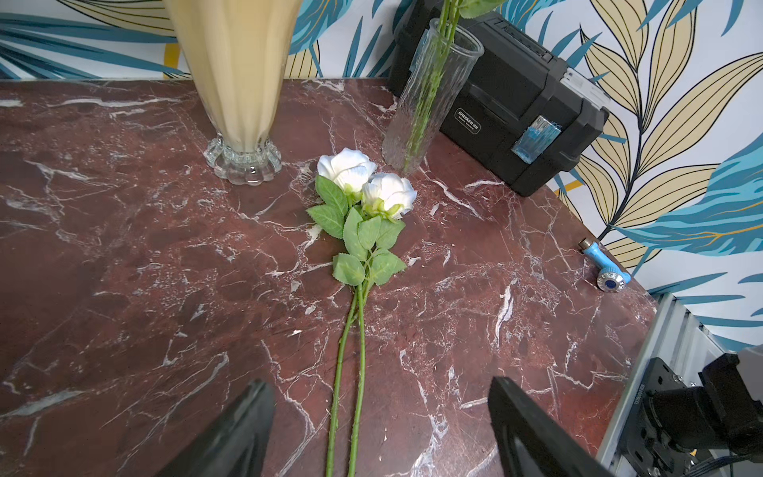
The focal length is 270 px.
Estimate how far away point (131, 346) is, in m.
0.232
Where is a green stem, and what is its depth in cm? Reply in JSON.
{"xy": [348, 323], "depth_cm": 30.1}
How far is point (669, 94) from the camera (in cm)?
49.6
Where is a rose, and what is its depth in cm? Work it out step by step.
Position in the image: (388, 196)
Edges: (362, 191), (413, 200)
Apparent size = sqrt((413 - 362)**2 + (200 - 191)**2) = 52 px
Actual size ~ 7.2 cm
Distance from the camera = focal length * actual size / apparent size = 270 * 7.2 / 52 = 37.4 cm
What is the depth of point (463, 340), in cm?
34.7
